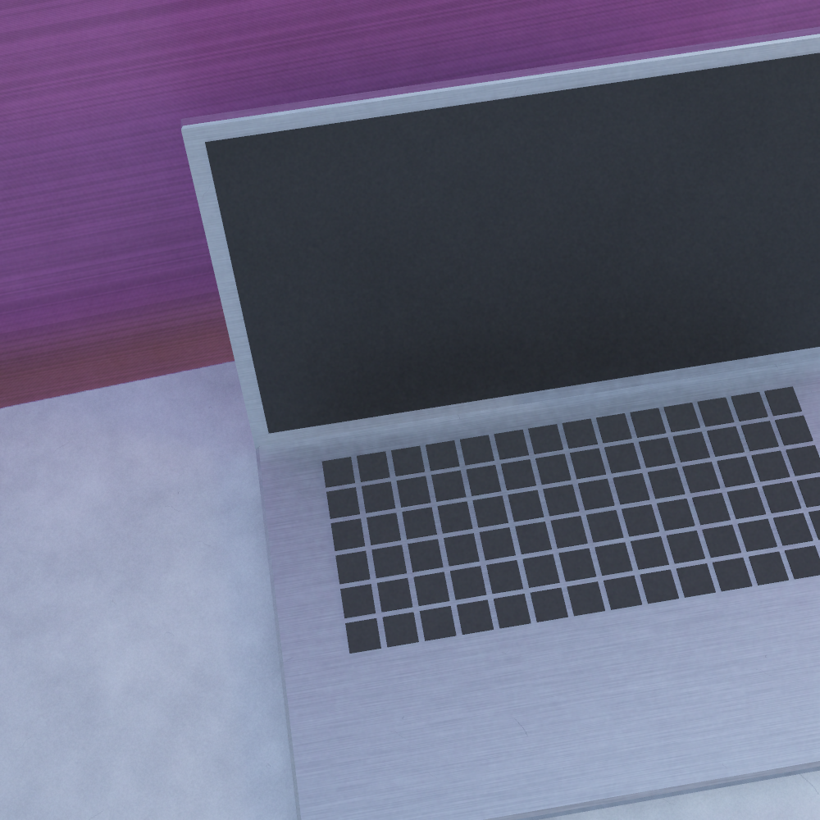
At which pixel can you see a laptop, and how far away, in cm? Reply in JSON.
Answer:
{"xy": [535, 425], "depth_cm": 70.4}

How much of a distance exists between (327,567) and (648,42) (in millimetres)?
316

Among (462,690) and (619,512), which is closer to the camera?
(462,690)

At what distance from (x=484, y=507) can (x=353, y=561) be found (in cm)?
7.4

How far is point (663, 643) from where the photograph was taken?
2.085 ft

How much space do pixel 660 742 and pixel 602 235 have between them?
247 mm

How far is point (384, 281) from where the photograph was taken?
636mm

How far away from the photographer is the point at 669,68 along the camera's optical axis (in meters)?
0.57

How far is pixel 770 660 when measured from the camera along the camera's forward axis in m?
0.63

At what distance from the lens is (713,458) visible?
2.259ft

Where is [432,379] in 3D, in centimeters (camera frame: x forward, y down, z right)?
(68.7, -1.6, 1.2)

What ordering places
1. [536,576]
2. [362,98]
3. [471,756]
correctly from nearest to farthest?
[362,98] → [471,756] → [536,576]

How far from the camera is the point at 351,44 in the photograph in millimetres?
616

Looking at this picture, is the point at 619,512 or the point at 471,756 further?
the point at 619,512

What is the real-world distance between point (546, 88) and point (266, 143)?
127mm

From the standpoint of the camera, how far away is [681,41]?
2.171 feet

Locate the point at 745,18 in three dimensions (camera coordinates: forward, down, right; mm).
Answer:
(658, -201, 172)

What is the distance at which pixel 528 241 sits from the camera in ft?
2.07
